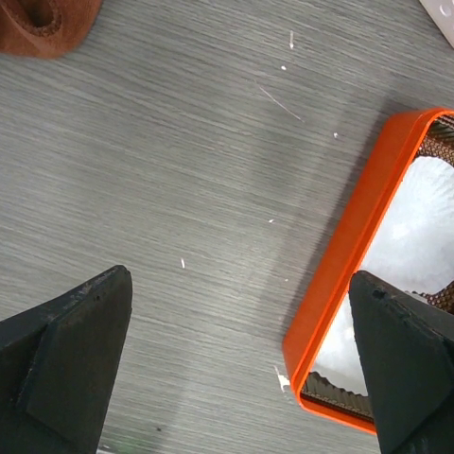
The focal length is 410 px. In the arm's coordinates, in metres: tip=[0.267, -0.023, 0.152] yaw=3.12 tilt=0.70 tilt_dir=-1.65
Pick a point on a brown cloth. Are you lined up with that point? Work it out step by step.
Brown cloth: pixel (19, 27)
Spot straight below the gripper: (232, 220)
Gap right in the picture ≈ -0.117 m
Gap up in the picture ≈ 0.114 m
Picture right, in the arm's axes = (cos(yaw), sin(yaw)) = (cos(3.12), sin(3.12)) = (-1.000, 0.022)
Picture up, in the arm's axes = (-sin(yaw), cos(yaw)) = (-0.022, -1.000)
Move = gap right · picture right + gap up · picture up = -0.117 · (-1.000, 0.022) + 0.114 · (-0.022, -1.000) = (0.114, -0.117) m
Goal = tip + move = (0.267, -0.023) + (0.114, -0.117) = (0.381, -0.140) m
Distance to move = √(0.114² + (-0.117)²) = 0.163 m
Lined up (within 0.02 m)? 0.163 ≥ 0.02, so no
